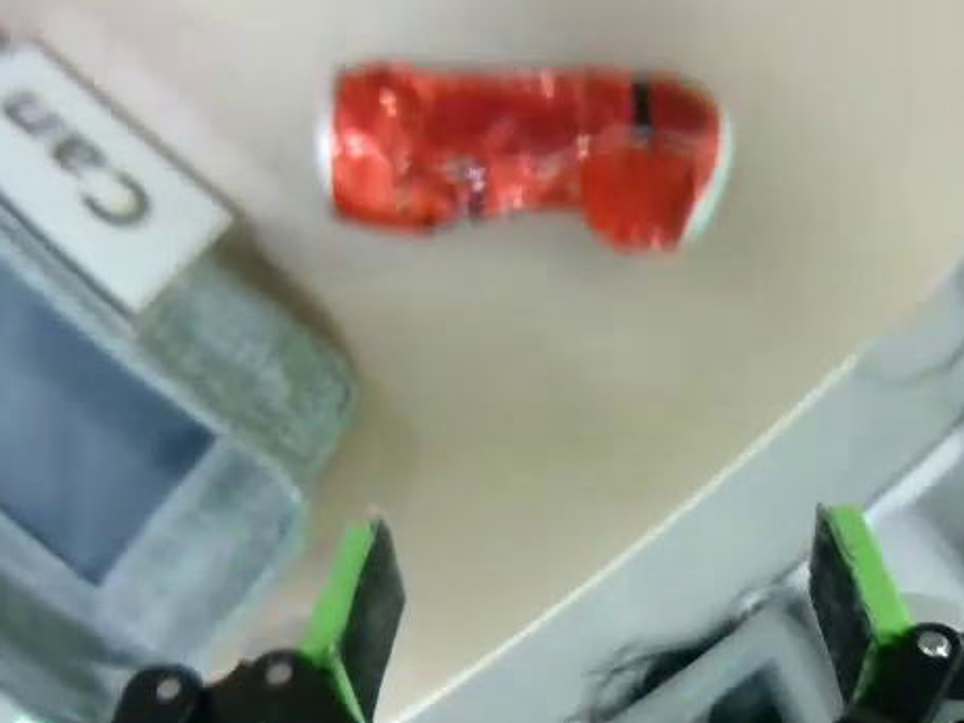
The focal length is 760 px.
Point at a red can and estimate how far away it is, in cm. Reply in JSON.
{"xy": [516, 151], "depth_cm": 22.7}
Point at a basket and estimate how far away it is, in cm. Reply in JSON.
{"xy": [225, 409], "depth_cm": 20.7}
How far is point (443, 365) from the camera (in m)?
0.292
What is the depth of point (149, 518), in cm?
29.4
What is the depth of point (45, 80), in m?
0.219
